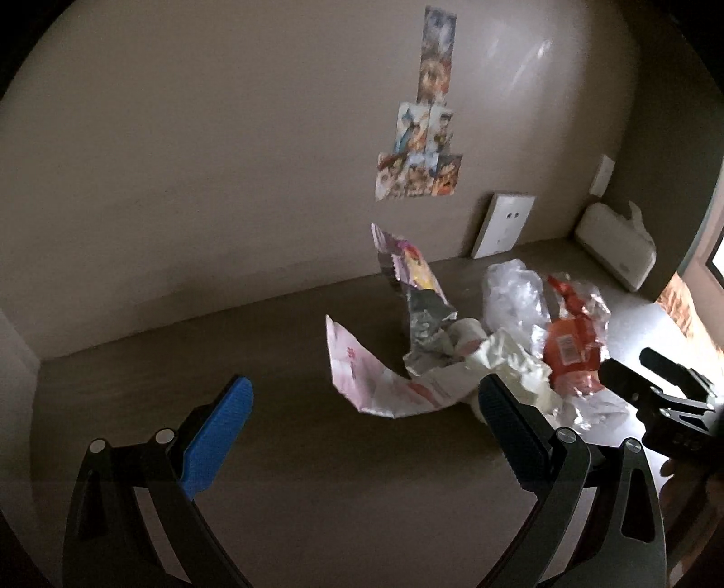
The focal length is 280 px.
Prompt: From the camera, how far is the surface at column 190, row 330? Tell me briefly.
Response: Roughly 198 mm from the viewpoint.

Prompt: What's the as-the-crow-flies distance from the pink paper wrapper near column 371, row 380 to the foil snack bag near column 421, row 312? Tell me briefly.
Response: ~48 mm

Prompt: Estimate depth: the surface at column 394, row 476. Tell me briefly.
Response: The camera is 143 mm from the surface at column 394, row 476.

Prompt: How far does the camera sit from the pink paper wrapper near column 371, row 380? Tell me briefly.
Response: 150 mm or so.

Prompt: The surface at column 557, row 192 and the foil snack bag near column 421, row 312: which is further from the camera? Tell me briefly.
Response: The surface at column 557, row 192 lies farther out.

